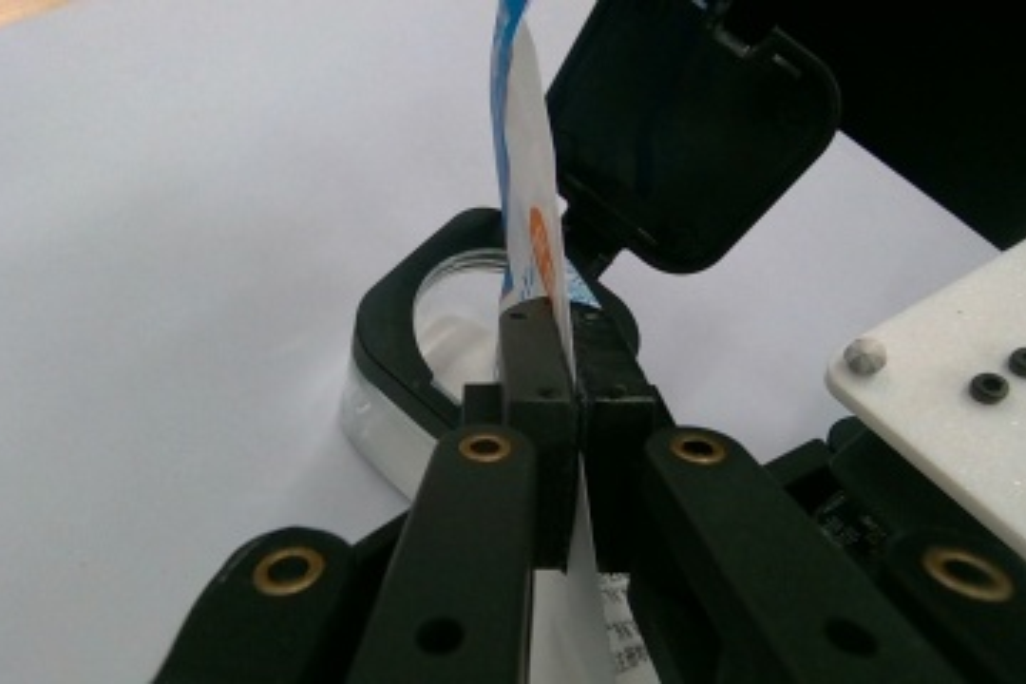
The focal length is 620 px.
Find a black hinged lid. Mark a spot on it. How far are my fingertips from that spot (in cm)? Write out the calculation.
Where the fingertips would meet: at (545, 353), depth: about 11.2 cm
Black hinged lid: at (693, 118), depth: about 17.2 cm
Forward = object depth - fingertip depth = 17.2 - 11.2 = 6.0 cm
Right of the fingertips: about 4.7 cm
Down from the fingertips: about -6.4 cm
Total distance = sqrt(forward^2 + right^2 + down^2) = sqrt(6.0^2 + 4.7^2 + (-6.4)^2) = 10.0 cm
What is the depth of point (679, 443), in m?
0.07
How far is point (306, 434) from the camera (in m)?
0.23
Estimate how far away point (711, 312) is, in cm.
32.0
